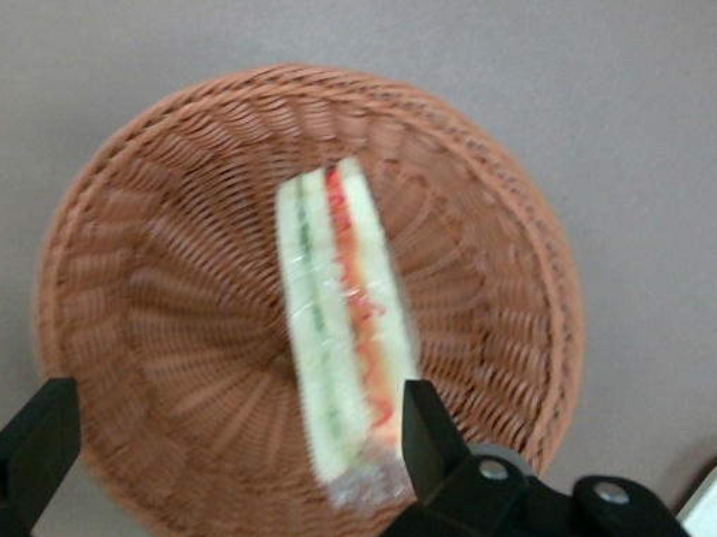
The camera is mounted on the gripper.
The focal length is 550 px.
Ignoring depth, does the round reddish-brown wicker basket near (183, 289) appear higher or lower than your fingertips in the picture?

higher

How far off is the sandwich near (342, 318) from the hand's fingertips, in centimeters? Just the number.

8.9

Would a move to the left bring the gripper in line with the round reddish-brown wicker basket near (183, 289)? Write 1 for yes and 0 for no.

1

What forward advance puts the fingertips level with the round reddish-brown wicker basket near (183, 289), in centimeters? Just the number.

17.2

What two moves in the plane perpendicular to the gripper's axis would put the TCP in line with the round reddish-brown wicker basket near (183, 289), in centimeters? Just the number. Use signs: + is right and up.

[-5.0, -2.4]

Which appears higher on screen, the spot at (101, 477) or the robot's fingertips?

the robot's fingertips

